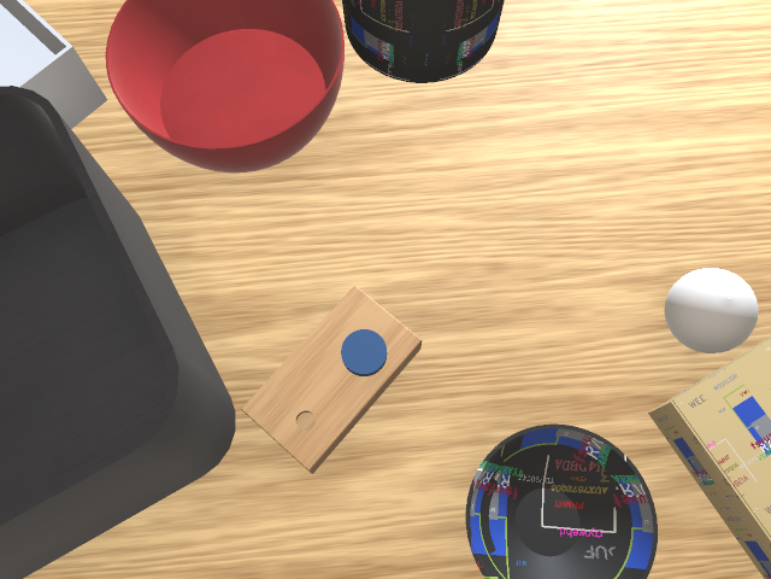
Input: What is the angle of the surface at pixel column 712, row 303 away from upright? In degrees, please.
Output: ~68°
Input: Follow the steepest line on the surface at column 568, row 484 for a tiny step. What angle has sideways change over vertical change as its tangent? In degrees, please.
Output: ~50°
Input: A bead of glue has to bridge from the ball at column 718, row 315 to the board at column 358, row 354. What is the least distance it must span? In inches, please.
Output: ~5.2 inches
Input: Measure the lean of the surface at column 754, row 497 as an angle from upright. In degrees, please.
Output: ~90°
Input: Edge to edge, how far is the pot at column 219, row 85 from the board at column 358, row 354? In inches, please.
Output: ~3.4 inches
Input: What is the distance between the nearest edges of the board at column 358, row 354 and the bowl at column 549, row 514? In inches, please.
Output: ~2.5 inches
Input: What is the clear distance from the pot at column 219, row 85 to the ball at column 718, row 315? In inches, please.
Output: ~8.4 inches
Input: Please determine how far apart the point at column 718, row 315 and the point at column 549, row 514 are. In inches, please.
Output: ~5.2 inches
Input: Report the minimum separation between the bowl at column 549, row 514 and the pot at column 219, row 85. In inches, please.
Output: ~7.7 inches
